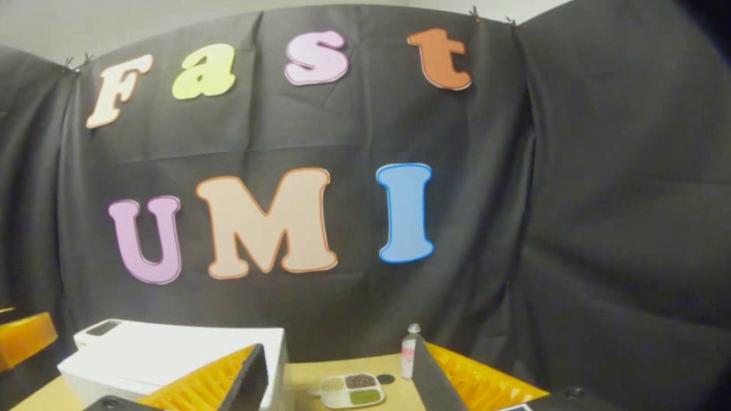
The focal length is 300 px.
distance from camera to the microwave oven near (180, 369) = 13.9 inches.
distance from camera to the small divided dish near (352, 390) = 24.1 inches.
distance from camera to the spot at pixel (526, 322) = 31.2 inches.
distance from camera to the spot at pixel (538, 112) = 30.8 inches.
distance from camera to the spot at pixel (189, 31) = 27.6 inches.
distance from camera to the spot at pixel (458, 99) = 32.1 inches.
